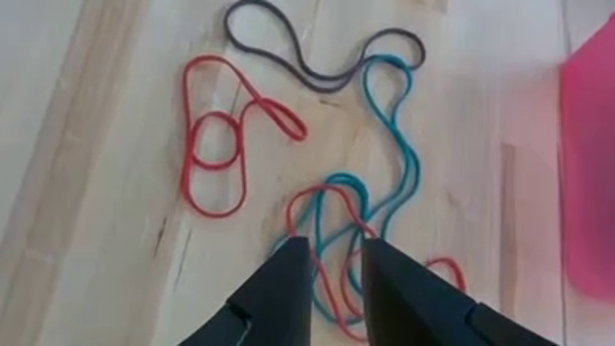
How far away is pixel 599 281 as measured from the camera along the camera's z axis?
28.8cm

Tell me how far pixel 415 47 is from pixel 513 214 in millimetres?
118

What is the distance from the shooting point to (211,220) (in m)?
0.246

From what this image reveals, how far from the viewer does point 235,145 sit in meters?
0.263

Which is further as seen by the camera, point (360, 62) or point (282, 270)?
point (360, 62)

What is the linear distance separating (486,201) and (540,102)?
3.58 inches

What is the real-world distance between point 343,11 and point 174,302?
0.194 metres

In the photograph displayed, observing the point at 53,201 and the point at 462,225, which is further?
the point at 462,225

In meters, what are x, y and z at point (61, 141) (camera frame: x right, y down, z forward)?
(-0.112, -0.014, 0.235)

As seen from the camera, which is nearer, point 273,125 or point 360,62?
point 273,125

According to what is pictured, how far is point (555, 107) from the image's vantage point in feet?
1.149

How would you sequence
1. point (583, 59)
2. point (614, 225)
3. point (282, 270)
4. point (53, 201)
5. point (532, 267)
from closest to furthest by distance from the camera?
point (282, 270) → point (53, 201) → point (614, 225) → point (532, 267) → point (583, 59)

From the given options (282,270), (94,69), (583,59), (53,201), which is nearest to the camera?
(282,270)

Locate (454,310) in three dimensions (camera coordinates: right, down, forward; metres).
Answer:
(0.021, 0.020, 0.075)

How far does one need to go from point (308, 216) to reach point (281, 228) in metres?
0.016

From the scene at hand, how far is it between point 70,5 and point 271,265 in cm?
22.5

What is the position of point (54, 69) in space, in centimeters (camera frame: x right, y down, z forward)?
(-12.0, -4.9, 24.4)

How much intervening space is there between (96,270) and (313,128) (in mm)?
129

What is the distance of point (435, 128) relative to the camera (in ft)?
1.016

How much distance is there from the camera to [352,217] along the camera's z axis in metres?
0.272

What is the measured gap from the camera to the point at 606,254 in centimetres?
27.9

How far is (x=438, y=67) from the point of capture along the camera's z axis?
0.326 m

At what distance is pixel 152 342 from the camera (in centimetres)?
22.1
